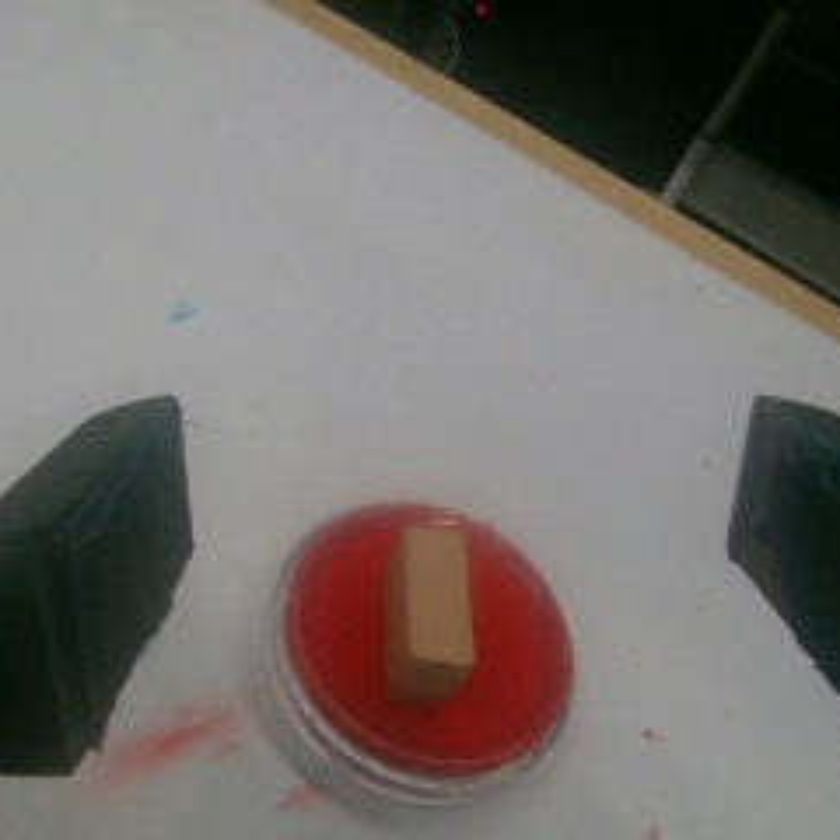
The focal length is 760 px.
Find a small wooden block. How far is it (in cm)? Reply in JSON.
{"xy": [432, 614], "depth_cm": 16.8}
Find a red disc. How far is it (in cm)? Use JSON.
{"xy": [460, 740], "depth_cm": 17.3}
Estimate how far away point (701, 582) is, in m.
0.255
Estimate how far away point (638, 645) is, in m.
0.228
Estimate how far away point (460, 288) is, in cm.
33.3
